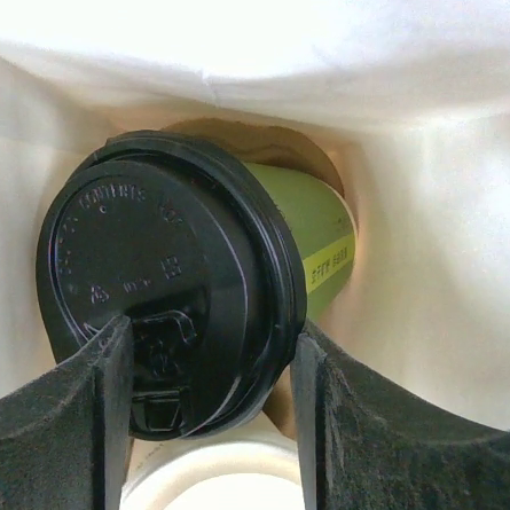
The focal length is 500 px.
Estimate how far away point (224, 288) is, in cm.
12.8
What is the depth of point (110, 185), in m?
0.142
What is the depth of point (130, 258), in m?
0.144
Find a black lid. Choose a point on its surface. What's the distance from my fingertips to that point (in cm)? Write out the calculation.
Where the fingertips would meet: at (213, 326), depth ≈ 15.0 cm
Black lid: at (167, 249), depth ≈ 13.6 cm
Ahead = object depth - fingertip depth = 13.6 - 15.0 = -1.4 cm
Right of the fingertips ≈ -1.2 cm
Down from the fingertips ≈ -2.2 cm
Straight-line distance = √(ahead² + right² + down²) = √((-1.4)² + (-1.2)² + (-2.2)²) = 2.9 cm
